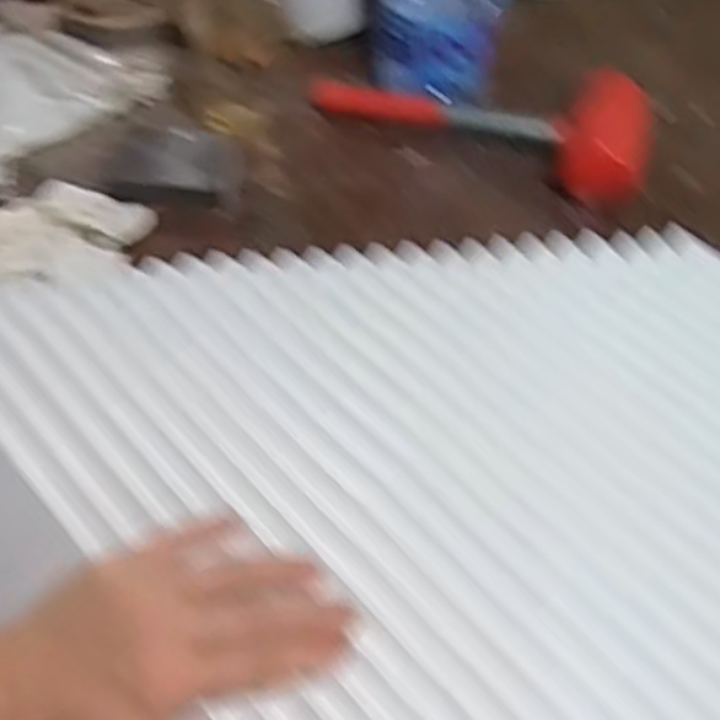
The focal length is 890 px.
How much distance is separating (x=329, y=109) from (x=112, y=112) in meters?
0.211

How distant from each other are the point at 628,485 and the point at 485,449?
3.28 inches

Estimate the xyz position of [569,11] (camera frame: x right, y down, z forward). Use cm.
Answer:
(23.1, -38.5, 97.6)

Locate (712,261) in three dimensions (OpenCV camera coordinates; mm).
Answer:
(226, -64, 573)

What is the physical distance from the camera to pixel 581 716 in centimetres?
47.1

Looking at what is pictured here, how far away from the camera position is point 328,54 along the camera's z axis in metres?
0.876

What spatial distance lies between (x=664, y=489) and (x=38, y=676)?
1.116 ft

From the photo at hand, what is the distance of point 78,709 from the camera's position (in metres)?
0.389

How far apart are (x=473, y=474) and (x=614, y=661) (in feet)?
0.411

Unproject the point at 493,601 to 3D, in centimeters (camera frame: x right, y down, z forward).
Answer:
(7.5, 13.6, 50.7)

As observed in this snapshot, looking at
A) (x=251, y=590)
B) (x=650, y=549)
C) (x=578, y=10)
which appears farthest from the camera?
(x=578, y=10)

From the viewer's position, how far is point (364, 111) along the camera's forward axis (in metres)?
0.814

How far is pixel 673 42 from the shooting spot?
0.968 m

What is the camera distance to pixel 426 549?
20.38 inches

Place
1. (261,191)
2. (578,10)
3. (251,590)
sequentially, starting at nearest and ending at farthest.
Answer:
(251,590)
(261,191)
(578,10)

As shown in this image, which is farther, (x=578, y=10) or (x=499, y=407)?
(x=578, y=10)

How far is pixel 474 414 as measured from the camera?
53.4 centimetres

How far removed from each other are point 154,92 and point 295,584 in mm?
589

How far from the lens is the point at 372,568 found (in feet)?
1.688

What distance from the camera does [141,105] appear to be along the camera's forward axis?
85.7cm

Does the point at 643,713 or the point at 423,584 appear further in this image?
the point at 423,584

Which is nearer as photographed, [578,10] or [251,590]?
[251,590]

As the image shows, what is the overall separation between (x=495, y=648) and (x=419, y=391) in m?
0.151
